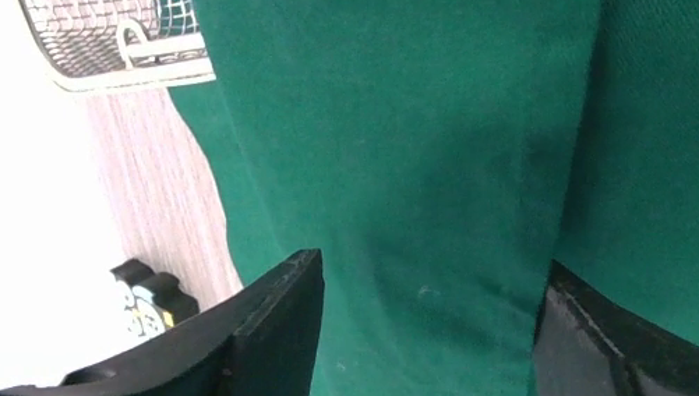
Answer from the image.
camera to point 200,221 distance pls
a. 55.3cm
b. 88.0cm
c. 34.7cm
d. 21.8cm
c

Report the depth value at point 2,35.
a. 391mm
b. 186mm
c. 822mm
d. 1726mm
a

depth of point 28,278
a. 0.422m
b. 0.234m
a

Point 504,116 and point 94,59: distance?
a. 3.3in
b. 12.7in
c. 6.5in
c

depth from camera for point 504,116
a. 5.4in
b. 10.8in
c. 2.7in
a

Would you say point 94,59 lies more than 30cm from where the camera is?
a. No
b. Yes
a

